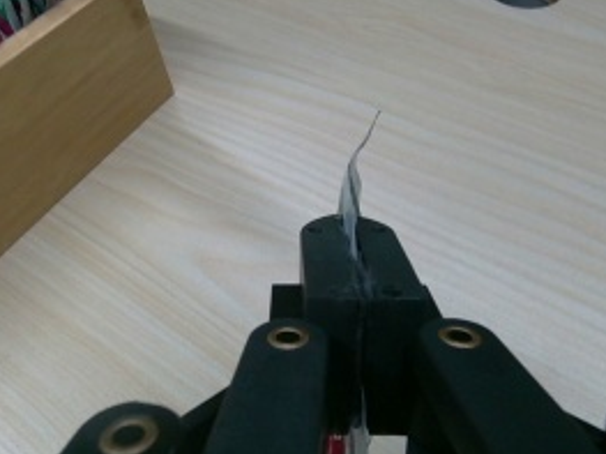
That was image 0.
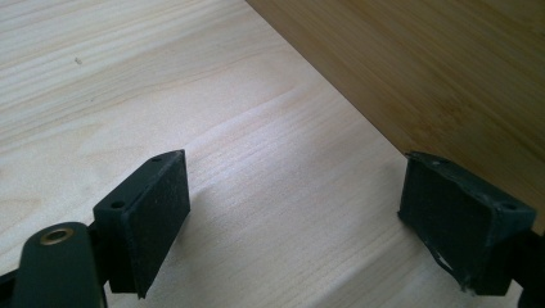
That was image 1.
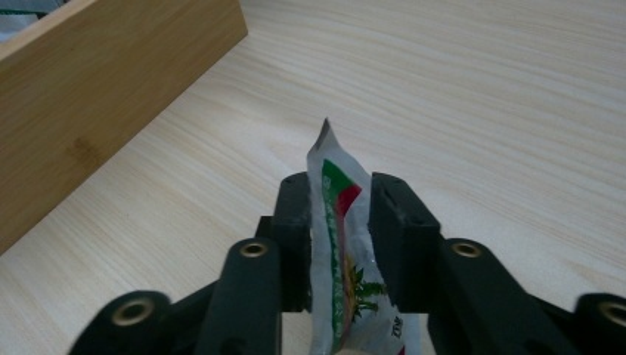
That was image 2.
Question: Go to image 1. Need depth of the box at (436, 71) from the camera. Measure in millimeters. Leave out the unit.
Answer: 117

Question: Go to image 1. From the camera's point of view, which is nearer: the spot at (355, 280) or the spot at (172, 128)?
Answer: spot at (355, 280)

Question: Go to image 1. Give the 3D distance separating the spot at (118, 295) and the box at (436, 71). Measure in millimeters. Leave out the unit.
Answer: 150

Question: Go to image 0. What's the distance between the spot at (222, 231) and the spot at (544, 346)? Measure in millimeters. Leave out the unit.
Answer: 145

